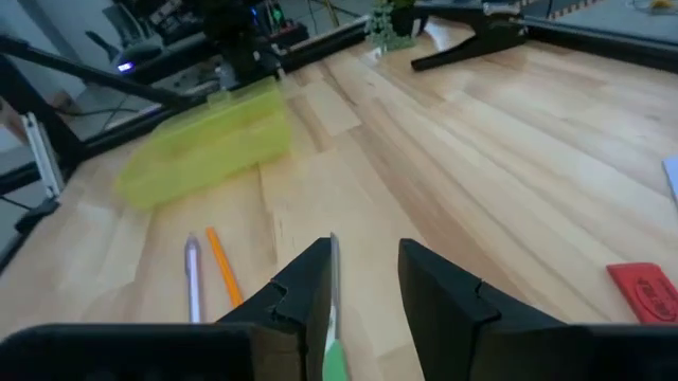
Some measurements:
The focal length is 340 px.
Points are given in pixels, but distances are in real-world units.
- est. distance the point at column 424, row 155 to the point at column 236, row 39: 45cm.
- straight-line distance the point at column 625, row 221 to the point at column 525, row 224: 6cm.
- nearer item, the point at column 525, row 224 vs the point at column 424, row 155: The point at column 525, row 224.
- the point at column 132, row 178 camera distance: 43cm.
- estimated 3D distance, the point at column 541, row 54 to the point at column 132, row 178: 53cm.
